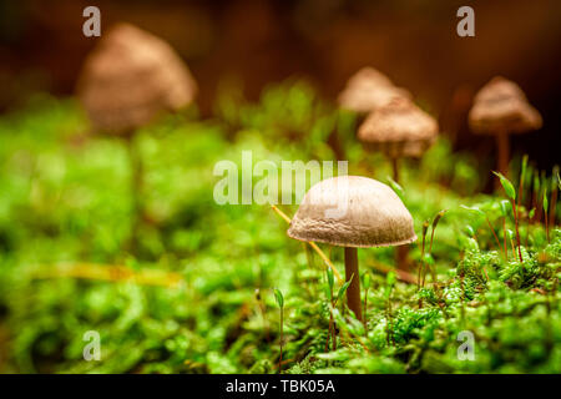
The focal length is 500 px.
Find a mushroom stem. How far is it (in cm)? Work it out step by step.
Position in the image: (354, 283)
Edges: (349, 247), (357, 318)
Size in pixels = sqrt((357 - 349)^2 + (318 - 247)^2) = 71 px
Physical size ≈ 1.1 cm
Depth = focal length * physical size / size in pixels = 500 * 1.1 / 71 = 7.7 cm
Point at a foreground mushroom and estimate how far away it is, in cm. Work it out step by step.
Position in the image: (353, 222)
Edges: (301, 203), (410, 242)
Size in pixels = sqrt((410 - 301)^2 + (242 - 203)^2) = 116 px
Physical size ≈ 1.7 cm
Depth = focal length * physical size / size in pixels = 500 * 1.7 / 116 = 7.3 cm
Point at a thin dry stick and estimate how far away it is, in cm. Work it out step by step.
Position in the image: (110, 273)
Edges: (41, 268), (181, 279)
Size in pixels = sqrt((181 - 41)^2 + (279 - 268)^2) = 140 px
Physical size ≈ 3.8 cm
Depth = focal length * physical size / size in pixels = 500 * 3.8 / 140 = 13.6 cm
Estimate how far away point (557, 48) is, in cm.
11.5
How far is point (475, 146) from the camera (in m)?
0.142
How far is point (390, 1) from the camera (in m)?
0.204
